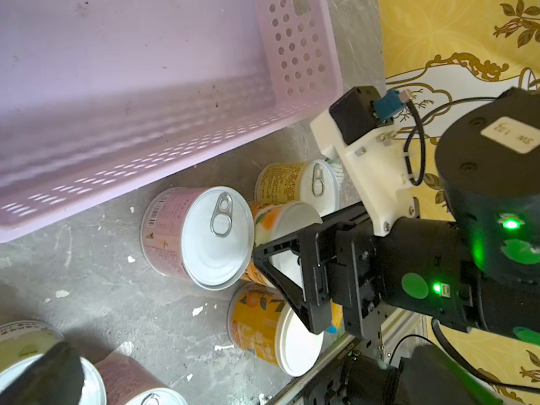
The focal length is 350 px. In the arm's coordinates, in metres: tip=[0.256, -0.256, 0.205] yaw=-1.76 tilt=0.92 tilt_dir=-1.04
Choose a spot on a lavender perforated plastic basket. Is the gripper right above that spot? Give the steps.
Lavender perforated plastic basket: at (100, 29)
Where the gripper would land: (36, 264)
Error right in the image ≈ 0.038 m
Error up in the image ≈ 0.168 m
Image right, in the arm's axes = (cos(yaw), sin(yaw)) = (cos(-1.76), sin(-1.76)) = (-0.188, -0.982)
Image up, in the arm's axes = (-sin(yaw), cos(yaw)) = (0.982, -0.188)
Move = error right × image right + error up × image up = 0.038 × (-0.188, -0.982) + 0.168 × (0.982, -0.188) = (0.158, -0.069) m
Target = tip + move = (0.256, -0.256) + (0.158, -0.069) = (0.414, -0.325) m
Length of the move = √(0.158² + (-0.069)²) = 0.172 m
Lined up (within 0.02 m)? 0.172 ≥ 0.02, so no
